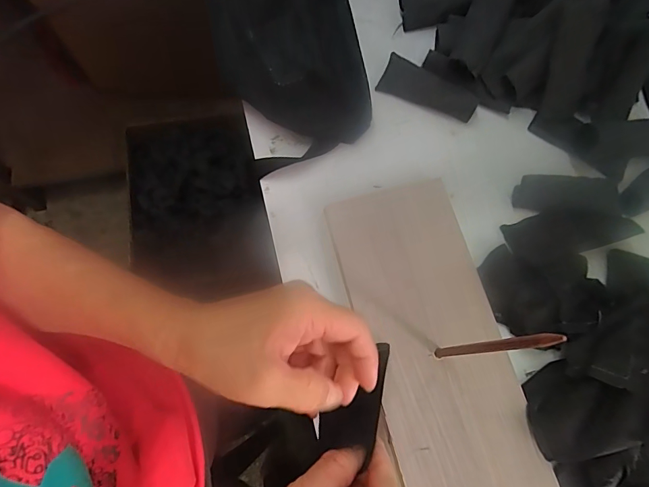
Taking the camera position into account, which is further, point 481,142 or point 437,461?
point 481,142

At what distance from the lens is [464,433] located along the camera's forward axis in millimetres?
322

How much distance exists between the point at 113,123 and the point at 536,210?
1117 mm

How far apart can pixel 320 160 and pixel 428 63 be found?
16.9cm

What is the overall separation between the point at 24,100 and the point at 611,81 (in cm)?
130.9

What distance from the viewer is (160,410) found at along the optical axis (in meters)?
0.305

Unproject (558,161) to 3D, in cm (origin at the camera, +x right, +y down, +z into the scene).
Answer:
(24.3, -8.5, 41.3)

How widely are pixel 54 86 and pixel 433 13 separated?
3.558 feet

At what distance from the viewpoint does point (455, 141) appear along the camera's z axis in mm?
425

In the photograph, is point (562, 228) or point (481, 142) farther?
point (481, 142)

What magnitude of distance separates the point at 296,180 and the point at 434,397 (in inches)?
9.26

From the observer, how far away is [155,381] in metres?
0.308

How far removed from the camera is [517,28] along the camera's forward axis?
0.416 m

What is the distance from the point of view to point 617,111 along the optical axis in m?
0.404

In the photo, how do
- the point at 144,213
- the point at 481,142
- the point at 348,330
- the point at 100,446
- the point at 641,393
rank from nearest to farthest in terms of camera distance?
the point at 348,330
the point at 100,446
the point at 641,393
the point at 481,142
the point at 144,213

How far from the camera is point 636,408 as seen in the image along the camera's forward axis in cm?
30.6

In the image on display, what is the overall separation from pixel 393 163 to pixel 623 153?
0.777 feet

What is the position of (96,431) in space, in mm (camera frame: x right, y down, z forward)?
(-148, 122, 258)

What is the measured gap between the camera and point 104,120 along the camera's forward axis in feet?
3.644

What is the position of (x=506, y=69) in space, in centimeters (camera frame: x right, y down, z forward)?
(18.6, -17.8, 40.7)

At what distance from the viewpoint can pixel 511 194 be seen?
1.325ft

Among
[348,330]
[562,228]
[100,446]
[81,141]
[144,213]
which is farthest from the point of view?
[81,141]

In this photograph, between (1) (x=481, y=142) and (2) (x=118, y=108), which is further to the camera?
(2) (x=118, y=108)
